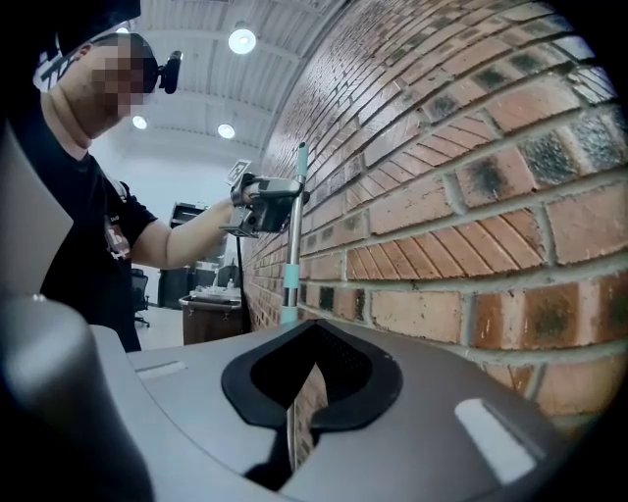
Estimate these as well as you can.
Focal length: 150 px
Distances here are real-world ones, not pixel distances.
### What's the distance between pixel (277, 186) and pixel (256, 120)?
Roughly 5399 mm.

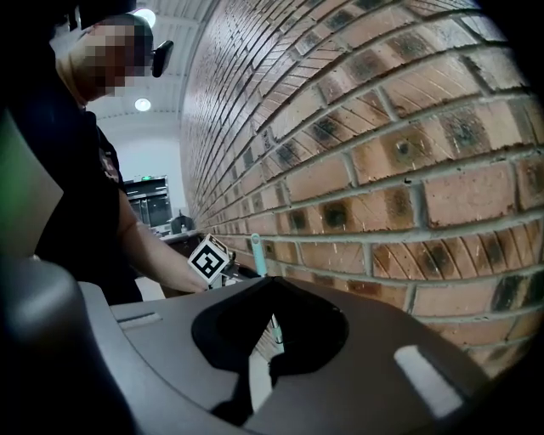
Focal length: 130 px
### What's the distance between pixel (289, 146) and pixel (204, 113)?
Roughly 789 mm.

